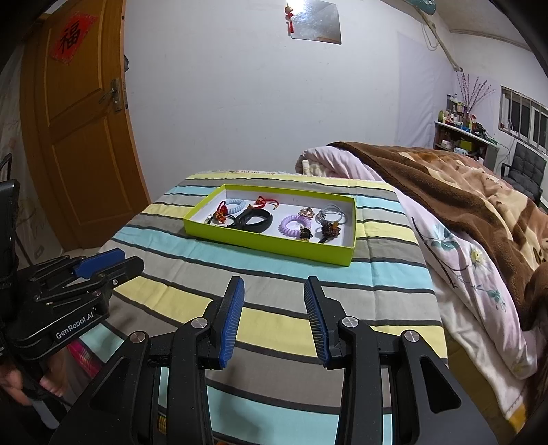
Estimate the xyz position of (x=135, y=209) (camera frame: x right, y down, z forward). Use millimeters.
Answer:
(-807, -119, 1048)

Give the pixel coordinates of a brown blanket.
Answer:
(462, 192)

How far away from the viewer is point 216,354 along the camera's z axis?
66 millimetres

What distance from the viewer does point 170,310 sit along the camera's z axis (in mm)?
226

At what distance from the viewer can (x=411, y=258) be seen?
0.883 feet

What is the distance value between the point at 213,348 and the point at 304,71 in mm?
1546

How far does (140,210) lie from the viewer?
3.463 ft

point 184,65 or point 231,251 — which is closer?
point 231,251

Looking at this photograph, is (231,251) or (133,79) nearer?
(231,251)

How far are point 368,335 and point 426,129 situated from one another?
242.7cm

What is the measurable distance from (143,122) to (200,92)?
1.402 feet

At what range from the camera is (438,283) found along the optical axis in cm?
34.4

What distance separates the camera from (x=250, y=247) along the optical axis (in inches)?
12.34

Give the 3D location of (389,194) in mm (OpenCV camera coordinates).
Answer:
(277, -83, 440)

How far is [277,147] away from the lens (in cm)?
140.2

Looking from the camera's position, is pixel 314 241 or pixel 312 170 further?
pixel 312 170

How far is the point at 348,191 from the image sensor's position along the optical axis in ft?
1.48

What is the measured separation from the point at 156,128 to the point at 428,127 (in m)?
2.48
